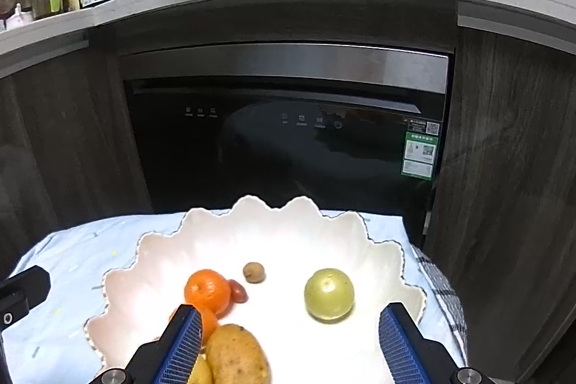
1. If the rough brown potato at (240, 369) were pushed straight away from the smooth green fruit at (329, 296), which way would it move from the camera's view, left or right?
Left
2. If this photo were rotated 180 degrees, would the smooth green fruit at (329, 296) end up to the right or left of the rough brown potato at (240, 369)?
Left
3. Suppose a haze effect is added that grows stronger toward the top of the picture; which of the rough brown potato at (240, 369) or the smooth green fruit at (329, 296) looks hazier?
The smooth green fruit
